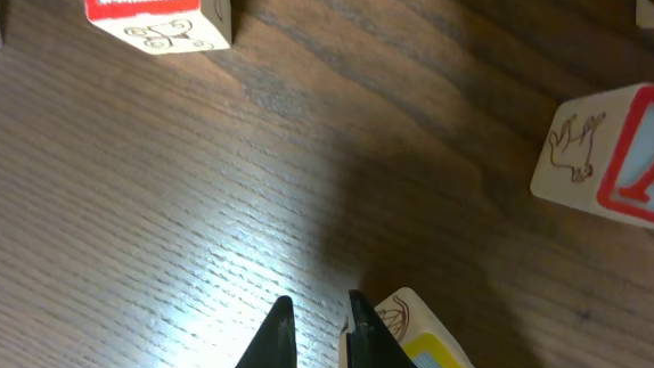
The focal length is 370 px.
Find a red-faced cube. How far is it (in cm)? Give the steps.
Pixel: (606, 172)
Endpoints: (603, 215), (633, 85)
Size in the image = √((633 − 603)² + (215 − 85)²) = 133 px
Real size ≈ 3.0 cm
Distance from the camera = focal length × real size ÷ size in the image = 370 × 3.0 ÷ 133 = 8.3 cm
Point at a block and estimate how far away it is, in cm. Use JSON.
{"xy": [169, 21], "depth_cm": 9.0}
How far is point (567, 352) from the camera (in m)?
0.117
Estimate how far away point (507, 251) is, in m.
0.116
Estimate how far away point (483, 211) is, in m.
0.115
